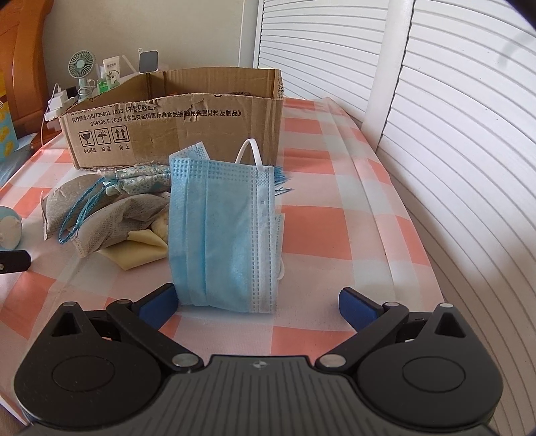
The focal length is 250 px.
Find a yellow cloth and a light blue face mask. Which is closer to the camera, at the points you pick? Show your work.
Yellow cloth: pixel (142, 247), depth ≈ 16.4 cm
Light blue face mask: pixel (224, 262), depth ≈ 14.0 cm
Comparison: 14.0 < 16.4
Answer: light blue face mask
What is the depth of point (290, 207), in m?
0.217
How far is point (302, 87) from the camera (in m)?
0.619
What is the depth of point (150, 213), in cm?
17.1
